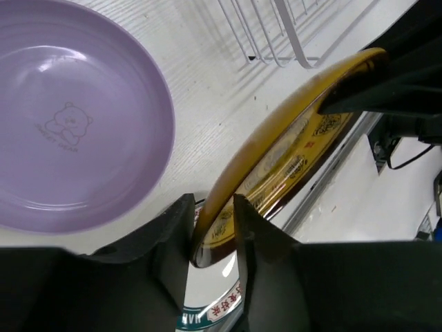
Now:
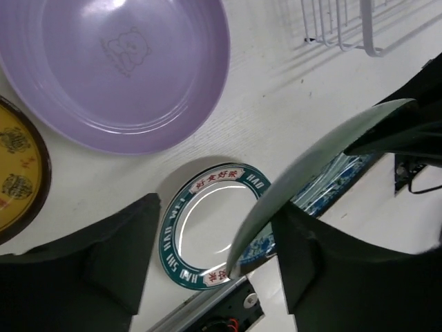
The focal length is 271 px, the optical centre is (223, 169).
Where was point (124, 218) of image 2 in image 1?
on the gripper
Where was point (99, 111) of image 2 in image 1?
[53, 193]
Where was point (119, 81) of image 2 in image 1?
[67, 158]
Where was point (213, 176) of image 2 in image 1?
hidden
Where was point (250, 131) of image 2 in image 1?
[215, 161]
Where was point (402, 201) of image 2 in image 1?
[387, 179]
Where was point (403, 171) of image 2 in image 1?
[380, 150]
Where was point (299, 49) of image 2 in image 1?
[243, 69]
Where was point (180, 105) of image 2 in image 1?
[136, 161]
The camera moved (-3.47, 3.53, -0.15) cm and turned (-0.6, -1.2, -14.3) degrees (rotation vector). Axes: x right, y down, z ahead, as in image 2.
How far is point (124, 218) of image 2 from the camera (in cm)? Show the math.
In image 1: it moves with the camera, so can't triangulate
Depth by eye ≈ 10.4 cm
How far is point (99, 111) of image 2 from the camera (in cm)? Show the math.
In image 1: (53, 193)
Lens distortion: small
Without the rotation = (53, 193) rotated by (0.6, 1.2, 14.3) degrees = (60, 148)
Shift in x = 60 − 99 = -39 px
Pixels from centre = 60 − 223 = -163 px
Depth = (focal length × move right − pixels from centre × move ahead) ÷ shift = (271 × (-3.47) − (-163) × (-0.15)) ÷ (-39) = (-940.37 − 24.45) ÷ (-39) = -964.82 ÷ (-39) = 24.7 cm
